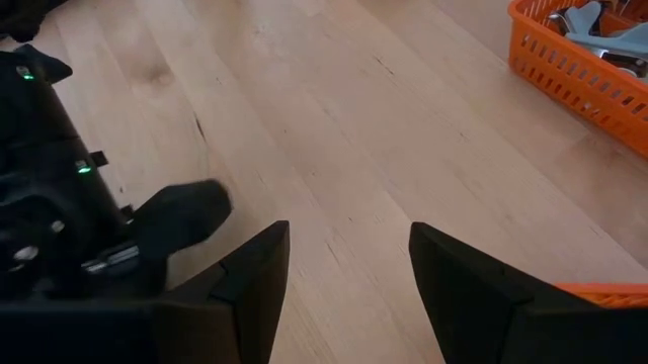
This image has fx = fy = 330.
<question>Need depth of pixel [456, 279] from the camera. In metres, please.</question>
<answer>0.076 m</answer>
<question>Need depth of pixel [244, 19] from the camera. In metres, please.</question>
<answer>0.333 m</answer>
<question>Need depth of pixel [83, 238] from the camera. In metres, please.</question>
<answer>0.168 m</answer>
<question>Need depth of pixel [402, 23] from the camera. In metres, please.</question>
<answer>0.293 m</answer>
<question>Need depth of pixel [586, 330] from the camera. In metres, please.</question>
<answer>0.043 m</answer>
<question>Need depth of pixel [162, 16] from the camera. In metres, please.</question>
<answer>0.358 m</answer>
